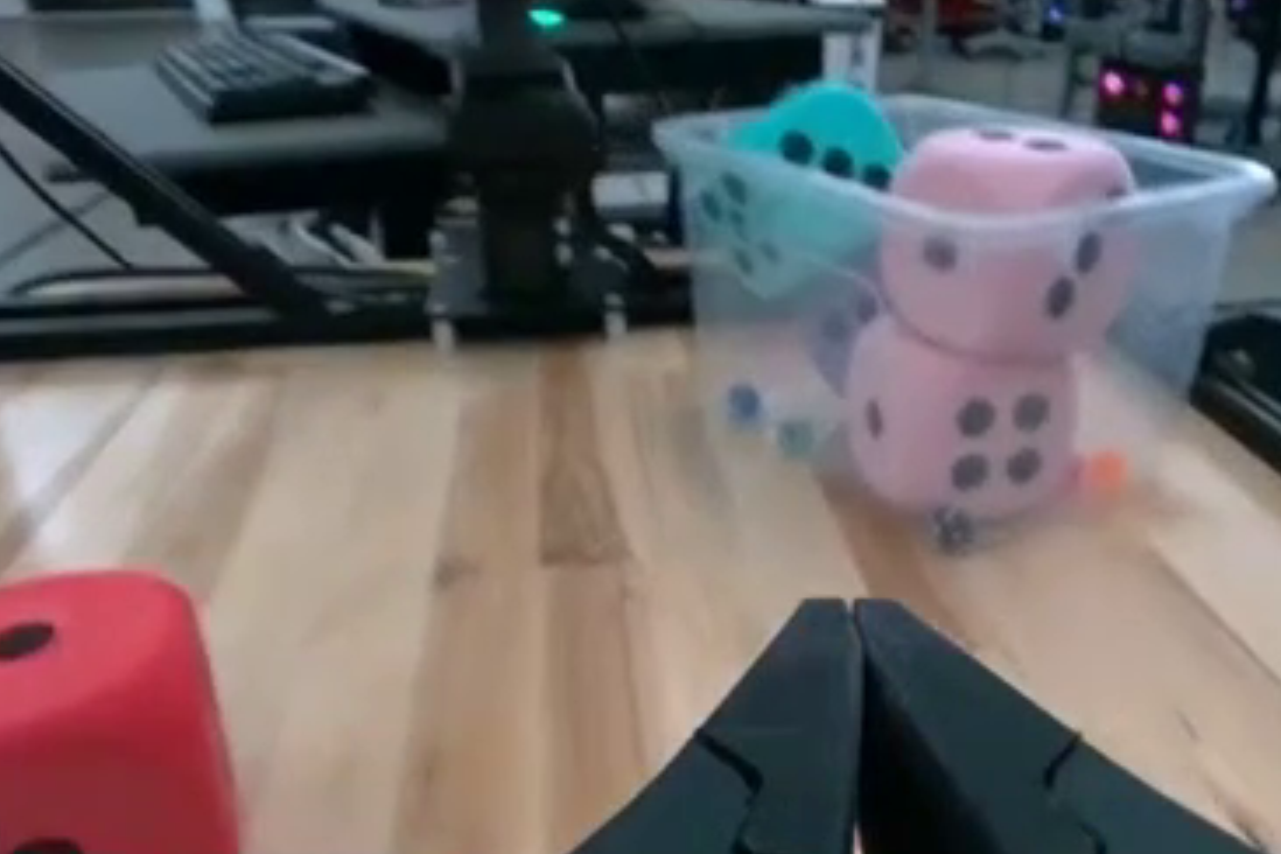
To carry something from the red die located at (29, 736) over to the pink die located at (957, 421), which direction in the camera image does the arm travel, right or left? Right
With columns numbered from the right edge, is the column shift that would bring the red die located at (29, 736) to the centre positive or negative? Negative
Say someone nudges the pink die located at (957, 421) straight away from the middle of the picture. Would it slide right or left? Right
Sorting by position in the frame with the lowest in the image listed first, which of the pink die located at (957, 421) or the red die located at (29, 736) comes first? The red die
